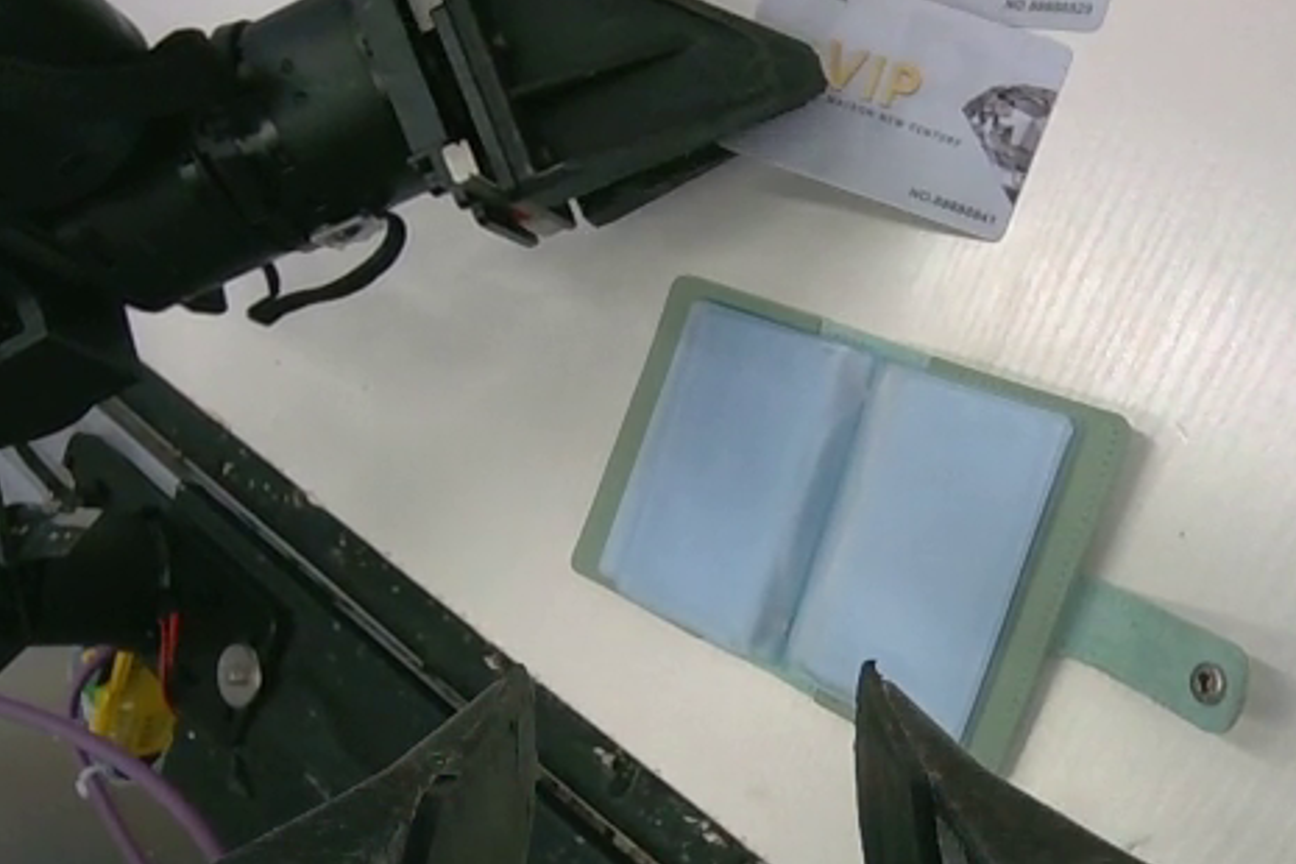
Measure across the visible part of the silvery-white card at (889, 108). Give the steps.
Physical size: about 5.7 cm
Endpoints: (861, 194), (925, 1)
Size in pixels = sqrt((925 - 861)^2 + (194 - 1)^2) = 203 px
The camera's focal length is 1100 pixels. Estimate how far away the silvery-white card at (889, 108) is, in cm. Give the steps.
Depth = focal length * physical size / size in pixels = 1100 * 5.7 / 203 = 30.9 cm
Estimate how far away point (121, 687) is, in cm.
51.4
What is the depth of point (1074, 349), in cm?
28.8
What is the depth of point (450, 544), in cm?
41.1
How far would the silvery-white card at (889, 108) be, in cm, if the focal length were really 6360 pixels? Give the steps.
Depth = focal length * physical size / size in pixels = 6360 * 5.7 / 203 = 178.6 cm
